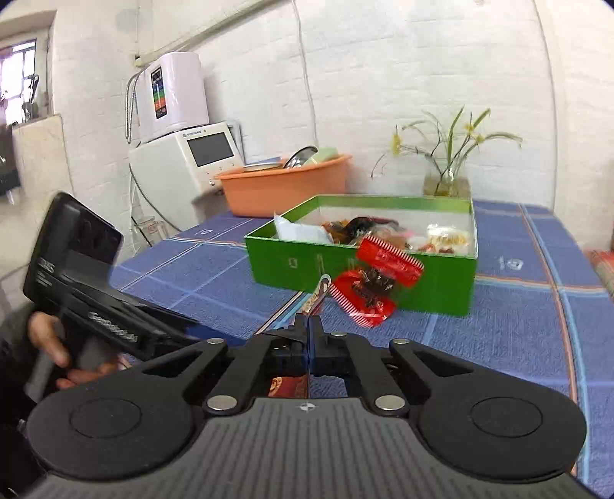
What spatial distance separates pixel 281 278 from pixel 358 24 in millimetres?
685

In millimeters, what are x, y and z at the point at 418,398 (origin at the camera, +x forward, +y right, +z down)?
(60, 27, 37)

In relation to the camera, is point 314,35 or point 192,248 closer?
point 192,248

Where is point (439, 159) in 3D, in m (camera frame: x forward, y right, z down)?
(0.543, 0.280, -0.191)

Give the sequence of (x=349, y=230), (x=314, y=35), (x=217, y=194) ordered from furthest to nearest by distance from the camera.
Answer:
(x=217, y=194)
(x=314, y=35)
(x=349, y=230)

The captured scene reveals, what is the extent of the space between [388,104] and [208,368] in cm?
73.7

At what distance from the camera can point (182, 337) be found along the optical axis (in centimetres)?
14.9

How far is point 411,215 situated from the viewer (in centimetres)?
44.8

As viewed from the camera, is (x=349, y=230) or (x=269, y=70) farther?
(x=269, y=70)

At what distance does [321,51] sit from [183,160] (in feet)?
1.685

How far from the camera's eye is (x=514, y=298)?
265 mm

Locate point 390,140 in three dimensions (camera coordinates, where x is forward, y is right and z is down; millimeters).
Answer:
(686, 213, -282)

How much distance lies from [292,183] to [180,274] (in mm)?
290

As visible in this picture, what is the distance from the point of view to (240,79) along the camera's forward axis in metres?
0.831

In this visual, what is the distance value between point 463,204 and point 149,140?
100.0 centimetres

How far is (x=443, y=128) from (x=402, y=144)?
11.8cm

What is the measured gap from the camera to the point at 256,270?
37.9 cm

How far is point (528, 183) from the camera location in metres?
0.529

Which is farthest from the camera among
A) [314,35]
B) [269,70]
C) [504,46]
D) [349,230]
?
[269,70]

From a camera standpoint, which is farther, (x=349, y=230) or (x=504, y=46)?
(x=504, y=46)

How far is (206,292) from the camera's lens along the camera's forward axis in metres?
0.387

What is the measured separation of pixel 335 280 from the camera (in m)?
0.304

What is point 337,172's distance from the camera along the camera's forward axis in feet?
2.173
